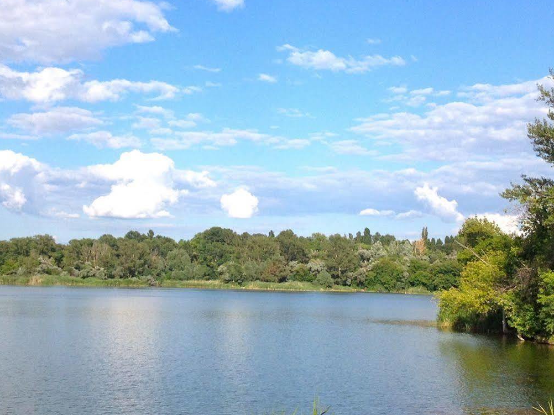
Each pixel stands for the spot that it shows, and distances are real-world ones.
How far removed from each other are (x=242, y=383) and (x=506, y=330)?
94.5 ft

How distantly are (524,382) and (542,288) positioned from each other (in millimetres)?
13524

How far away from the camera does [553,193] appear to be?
37.7m

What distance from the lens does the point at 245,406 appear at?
2231 centimetres

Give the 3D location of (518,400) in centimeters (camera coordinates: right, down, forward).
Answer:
(780, 626, 2470)

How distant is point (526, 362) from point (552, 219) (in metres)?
7.80

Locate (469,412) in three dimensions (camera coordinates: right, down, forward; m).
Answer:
(5.75, 6.14, 22.75)

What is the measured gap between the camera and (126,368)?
30.1m

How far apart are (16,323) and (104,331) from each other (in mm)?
8133

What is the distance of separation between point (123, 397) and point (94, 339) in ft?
63.3

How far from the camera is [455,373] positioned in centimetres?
3141

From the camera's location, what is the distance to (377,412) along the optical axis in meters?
22.3

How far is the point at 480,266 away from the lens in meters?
51.5

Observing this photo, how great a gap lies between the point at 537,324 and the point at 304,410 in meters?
26.1

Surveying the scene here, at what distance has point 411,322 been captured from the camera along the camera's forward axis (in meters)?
63.8

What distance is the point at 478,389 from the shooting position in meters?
27.1

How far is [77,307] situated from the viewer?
73.8 metres

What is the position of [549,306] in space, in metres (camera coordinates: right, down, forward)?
(14.33, 5.17, 39.79)
